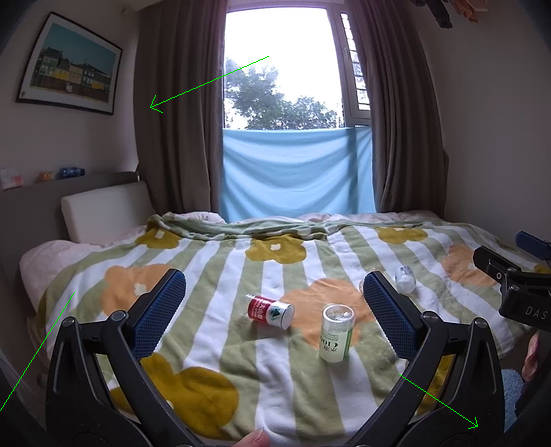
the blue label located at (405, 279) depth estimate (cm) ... 49.3
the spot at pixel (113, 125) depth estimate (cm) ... 92.1
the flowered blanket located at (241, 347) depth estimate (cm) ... 37.3
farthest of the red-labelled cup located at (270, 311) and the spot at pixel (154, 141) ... spot at pixel (154, 141)
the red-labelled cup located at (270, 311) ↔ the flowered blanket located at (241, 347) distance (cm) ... 10.4
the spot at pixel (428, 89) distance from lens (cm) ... 114.5
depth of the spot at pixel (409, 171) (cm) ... 127.7
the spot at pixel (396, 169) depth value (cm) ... 125.1
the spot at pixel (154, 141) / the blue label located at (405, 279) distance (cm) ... 132.1
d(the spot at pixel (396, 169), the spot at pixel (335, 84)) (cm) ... 74.5
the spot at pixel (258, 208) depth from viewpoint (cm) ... 140.4
